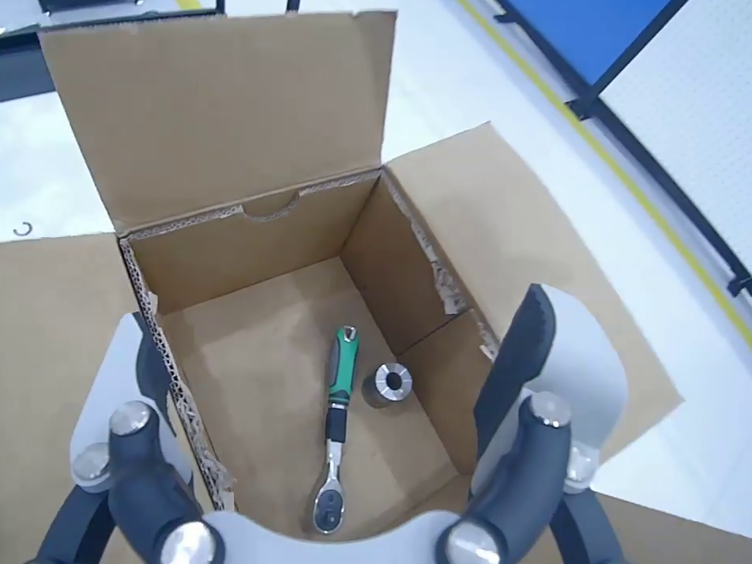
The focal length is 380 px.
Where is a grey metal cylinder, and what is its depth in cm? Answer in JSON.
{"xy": [389, 383], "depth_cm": 39.1}
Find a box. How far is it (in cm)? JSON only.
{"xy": [231, 143], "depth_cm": 26.8}
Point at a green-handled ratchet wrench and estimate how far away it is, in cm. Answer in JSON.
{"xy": [326, 510], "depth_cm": 34.6}
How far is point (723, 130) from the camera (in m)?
1.58
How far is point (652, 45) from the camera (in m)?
1.68
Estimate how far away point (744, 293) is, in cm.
172.4
